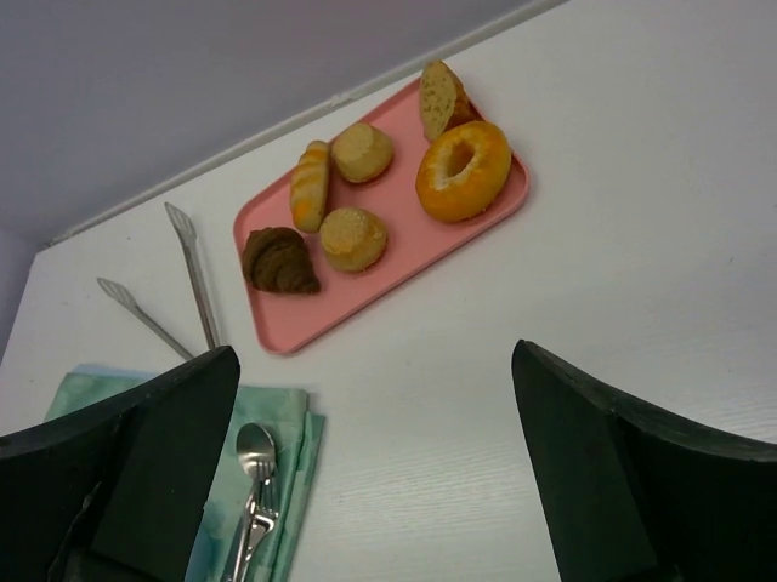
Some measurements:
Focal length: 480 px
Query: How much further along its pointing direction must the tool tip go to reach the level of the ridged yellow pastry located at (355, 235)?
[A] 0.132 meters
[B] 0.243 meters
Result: B
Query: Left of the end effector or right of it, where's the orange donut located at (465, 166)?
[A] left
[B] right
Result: B
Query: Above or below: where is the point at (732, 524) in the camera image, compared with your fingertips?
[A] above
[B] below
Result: B
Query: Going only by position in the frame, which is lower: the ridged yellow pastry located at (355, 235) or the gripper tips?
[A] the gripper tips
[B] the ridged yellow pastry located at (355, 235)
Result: A
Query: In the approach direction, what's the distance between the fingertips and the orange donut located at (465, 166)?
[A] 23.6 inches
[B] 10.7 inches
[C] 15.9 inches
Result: B
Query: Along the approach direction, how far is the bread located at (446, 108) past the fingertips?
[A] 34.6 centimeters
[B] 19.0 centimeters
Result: A
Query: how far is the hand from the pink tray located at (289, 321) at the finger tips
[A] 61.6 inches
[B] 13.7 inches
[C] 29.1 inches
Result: B
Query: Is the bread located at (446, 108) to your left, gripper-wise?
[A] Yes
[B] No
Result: B
